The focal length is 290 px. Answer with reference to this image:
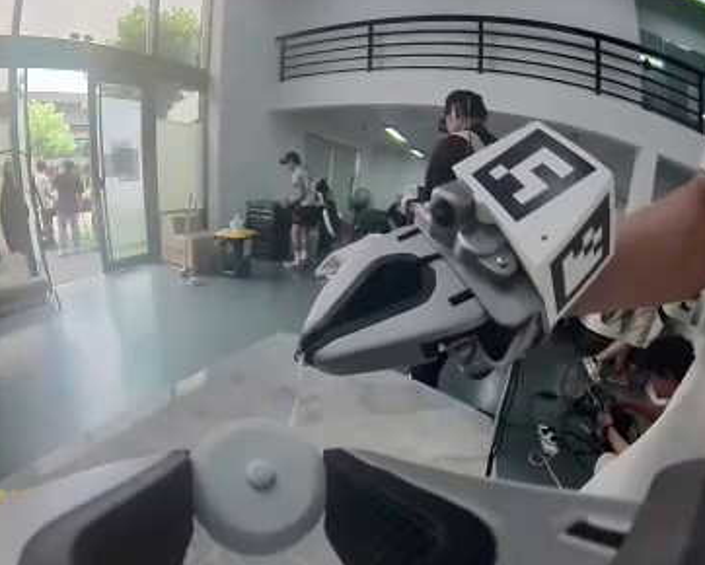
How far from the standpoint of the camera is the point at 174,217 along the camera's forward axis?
3.511 m

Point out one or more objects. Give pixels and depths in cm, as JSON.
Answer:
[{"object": "round light-grey tape measure", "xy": [258, 488], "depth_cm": 8.1}]

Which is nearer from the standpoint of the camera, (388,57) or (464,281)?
(464,281)

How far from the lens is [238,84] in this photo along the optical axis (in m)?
3.856

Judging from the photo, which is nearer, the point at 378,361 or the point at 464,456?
the point at 378,361

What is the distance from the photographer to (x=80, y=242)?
7.883 feet

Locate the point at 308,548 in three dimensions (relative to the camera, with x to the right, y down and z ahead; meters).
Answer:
(-0.034, 0.366, 0.314)

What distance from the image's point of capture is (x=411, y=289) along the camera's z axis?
220 millimetres

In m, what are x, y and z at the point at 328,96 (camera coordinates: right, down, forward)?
(-0.229, -2.918, 4.322)

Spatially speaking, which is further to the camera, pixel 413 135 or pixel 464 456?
pixel 413 135

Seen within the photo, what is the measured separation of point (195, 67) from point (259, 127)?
141.5cm

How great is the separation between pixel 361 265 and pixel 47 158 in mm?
3681

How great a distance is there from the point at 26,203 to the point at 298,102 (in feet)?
13.760

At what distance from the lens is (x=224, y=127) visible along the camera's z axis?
3831 mm

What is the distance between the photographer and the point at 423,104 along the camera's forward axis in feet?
12.782

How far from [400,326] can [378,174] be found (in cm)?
708.6

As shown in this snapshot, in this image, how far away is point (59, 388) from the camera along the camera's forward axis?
1.086 m

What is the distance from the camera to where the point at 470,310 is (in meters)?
0.172
